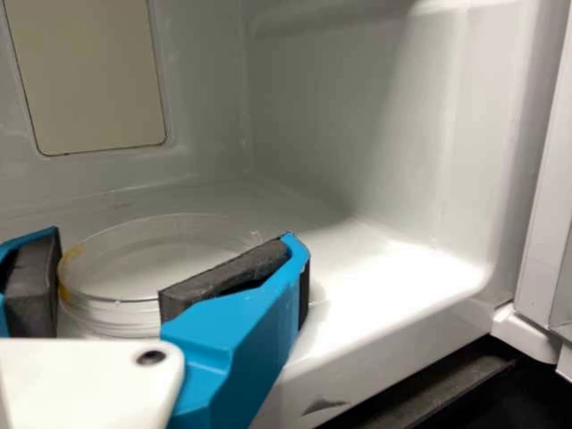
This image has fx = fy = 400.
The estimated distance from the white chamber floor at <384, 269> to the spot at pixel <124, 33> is 25.6 centimeters.
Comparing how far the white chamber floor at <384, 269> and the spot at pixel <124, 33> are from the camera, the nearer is the white chamber floor at <384, 269>.
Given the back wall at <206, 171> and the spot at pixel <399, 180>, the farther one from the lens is the back wall at <206, 171>.
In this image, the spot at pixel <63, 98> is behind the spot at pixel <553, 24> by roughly 15.3 centimeters.
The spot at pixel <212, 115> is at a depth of 35.3 centimeters.
